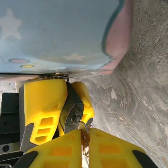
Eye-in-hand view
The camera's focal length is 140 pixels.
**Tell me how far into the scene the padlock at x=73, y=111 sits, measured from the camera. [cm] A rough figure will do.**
9 centimeters

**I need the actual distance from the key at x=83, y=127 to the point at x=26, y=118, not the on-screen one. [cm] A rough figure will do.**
4 centimeters

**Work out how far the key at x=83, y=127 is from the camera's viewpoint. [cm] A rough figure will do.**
9 centimeters

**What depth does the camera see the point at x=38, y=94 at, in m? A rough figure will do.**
0.10 meters

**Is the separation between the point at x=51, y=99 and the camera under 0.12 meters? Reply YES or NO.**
YES

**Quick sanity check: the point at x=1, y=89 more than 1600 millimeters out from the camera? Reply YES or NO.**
NO

